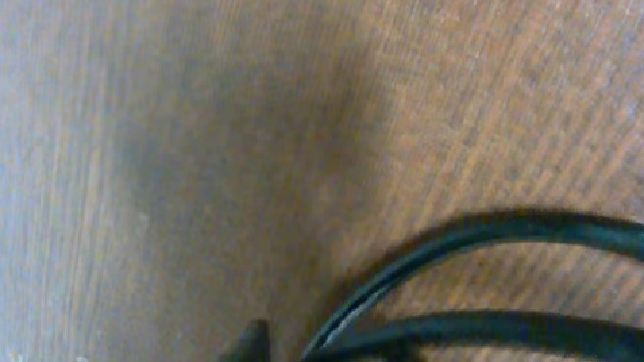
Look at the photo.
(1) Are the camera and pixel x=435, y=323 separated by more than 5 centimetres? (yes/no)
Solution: Yes.
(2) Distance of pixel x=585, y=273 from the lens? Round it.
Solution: 8 centimetres.
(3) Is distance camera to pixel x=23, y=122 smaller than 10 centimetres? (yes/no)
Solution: No.
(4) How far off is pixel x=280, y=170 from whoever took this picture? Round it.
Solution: 11 centimetres.
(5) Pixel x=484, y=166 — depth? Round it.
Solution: 8 centimetres.
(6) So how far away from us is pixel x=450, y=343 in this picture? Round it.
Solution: 9 centimetres.
